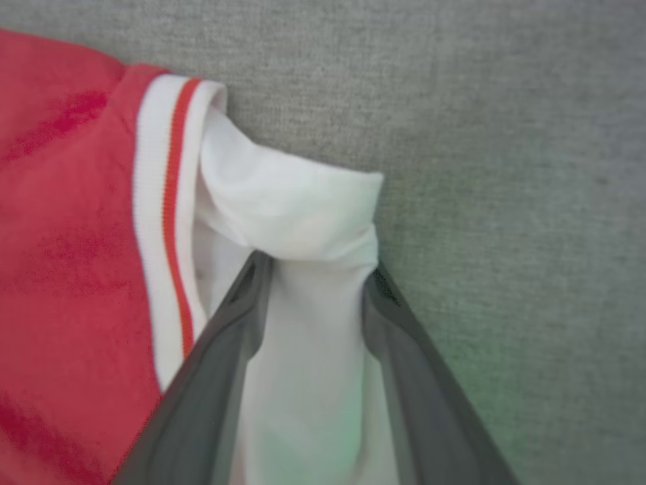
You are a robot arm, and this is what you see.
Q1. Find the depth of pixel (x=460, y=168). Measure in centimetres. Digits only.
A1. 8.6

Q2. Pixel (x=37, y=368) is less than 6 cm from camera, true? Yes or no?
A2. no

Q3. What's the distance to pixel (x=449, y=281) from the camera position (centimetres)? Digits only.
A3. 9.2

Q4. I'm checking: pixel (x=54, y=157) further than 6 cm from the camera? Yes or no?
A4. yes

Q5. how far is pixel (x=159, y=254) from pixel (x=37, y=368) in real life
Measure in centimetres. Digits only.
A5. 6.7

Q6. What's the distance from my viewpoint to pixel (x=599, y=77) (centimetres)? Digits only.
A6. 8.1

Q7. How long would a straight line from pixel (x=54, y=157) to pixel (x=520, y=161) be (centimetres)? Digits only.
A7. 12.9

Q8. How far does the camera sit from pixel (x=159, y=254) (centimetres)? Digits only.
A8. 9.4

